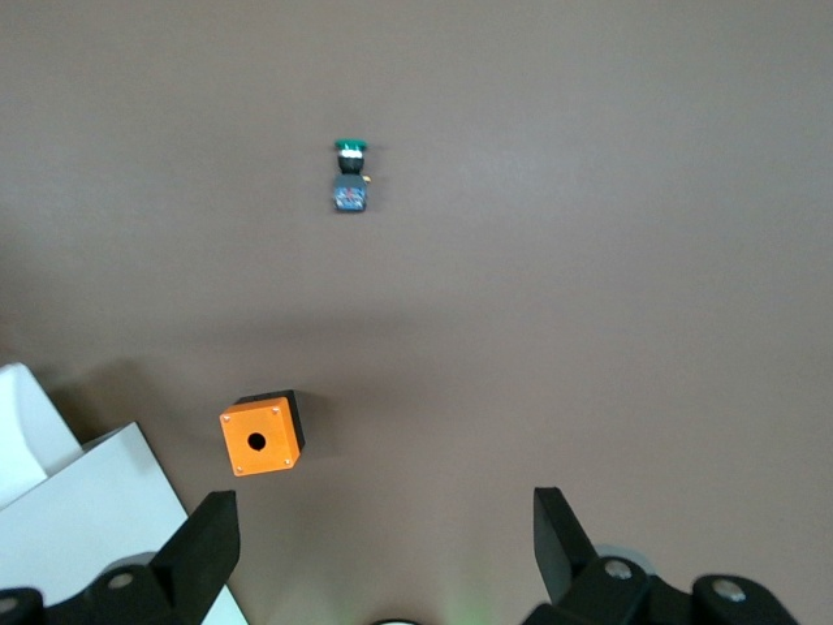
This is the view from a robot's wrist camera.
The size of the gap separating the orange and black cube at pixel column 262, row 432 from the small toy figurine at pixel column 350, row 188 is 22.7cm.
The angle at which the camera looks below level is 81°.
